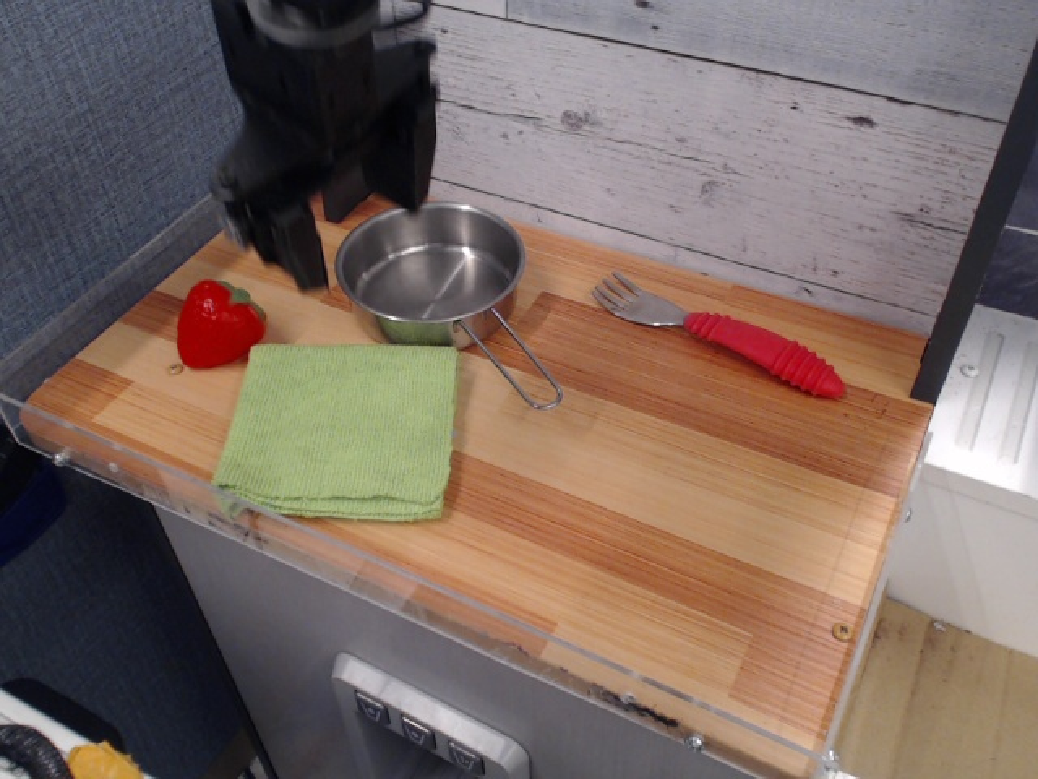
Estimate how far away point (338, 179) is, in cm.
36.1
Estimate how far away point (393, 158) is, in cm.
38.6
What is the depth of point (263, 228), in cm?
34.1
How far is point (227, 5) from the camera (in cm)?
31.0
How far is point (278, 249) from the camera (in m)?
0.349
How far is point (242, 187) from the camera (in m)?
0.323
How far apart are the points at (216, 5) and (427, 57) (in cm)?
7.8
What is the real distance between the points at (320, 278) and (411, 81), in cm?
8.1
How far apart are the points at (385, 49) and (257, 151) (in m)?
0.066
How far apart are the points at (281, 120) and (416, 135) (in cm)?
5.3
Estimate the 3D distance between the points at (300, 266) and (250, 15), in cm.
9.0
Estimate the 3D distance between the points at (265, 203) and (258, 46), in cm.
5.1
